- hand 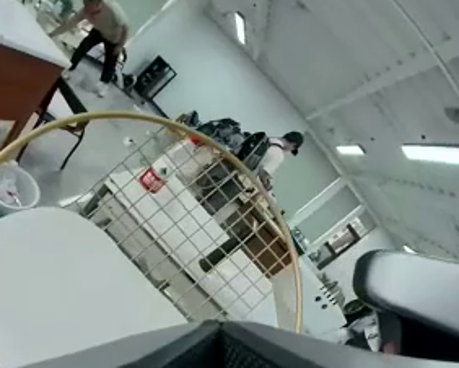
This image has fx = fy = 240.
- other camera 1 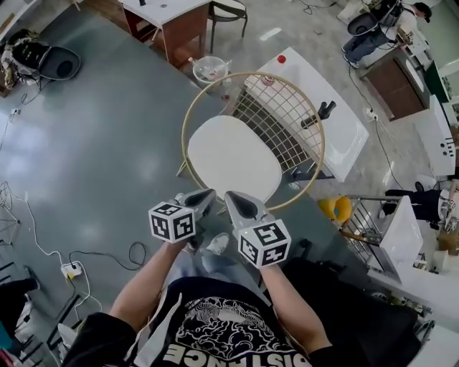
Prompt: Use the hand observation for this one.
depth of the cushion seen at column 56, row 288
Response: approximately 0.25 m

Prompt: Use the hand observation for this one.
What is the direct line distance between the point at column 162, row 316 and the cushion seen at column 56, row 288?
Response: approximately 0.19 m

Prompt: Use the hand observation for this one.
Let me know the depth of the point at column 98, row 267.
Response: approximately 0.33 m

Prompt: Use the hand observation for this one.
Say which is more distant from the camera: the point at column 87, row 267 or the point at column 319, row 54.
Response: the point at column 319, row 54

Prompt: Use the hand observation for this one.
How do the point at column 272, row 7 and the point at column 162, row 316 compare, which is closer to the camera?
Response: the point at column 162, row 316

